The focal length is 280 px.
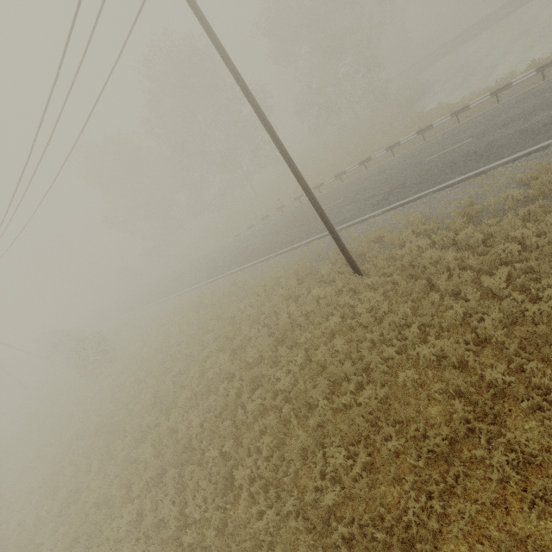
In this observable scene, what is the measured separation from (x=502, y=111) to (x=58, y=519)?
2871 cm

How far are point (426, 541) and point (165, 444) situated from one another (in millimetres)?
9740

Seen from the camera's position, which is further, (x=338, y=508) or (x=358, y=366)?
(x=358, y=366)

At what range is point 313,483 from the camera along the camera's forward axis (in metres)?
6.73

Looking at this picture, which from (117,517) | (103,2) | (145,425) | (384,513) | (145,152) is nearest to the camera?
(384,513)

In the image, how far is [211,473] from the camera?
343 inches

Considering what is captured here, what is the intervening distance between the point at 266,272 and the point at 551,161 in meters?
13.6

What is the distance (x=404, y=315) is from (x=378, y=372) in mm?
2018

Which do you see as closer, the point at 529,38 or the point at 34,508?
the point at 34,508

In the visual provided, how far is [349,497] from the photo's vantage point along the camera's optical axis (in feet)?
20.7

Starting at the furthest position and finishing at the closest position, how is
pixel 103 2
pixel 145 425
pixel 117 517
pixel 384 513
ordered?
pixel 145 425
pixel 117 517
pixel 103 2
pixel 384 513

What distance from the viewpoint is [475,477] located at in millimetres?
5348

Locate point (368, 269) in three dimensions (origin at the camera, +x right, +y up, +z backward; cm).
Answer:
(392, 27, -1166)

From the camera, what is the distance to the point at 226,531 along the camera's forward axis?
269 inches

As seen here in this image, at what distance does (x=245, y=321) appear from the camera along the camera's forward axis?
48.6 feet

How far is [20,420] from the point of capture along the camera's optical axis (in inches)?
978

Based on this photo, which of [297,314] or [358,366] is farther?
[297,314]

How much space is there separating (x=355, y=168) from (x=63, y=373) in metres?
34.1

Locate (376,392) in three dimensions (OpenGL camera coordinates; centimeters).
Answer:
(272, -314, -747)

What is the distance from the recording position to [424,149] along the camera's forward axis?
1708 centimetres

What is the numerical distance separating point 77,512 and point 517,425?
1534 cm

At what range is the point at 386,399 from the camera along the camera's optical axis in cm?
746
